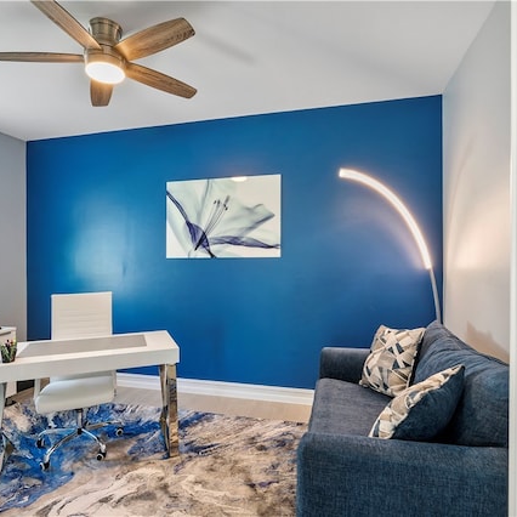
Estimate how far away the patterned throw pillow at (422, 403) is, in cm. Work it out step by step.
Endpoints: (368, 436), (464, 387)
True span ~ 39.3 cm
Span in pixels = sqrt((464 - 368)**2 + (436 - 387)**2) = 108 px
Focal length ~ 330 px
Distance from the camera = focal length * true span / span in pixels = 330 * 39.3 / 108 = 120.1 cm
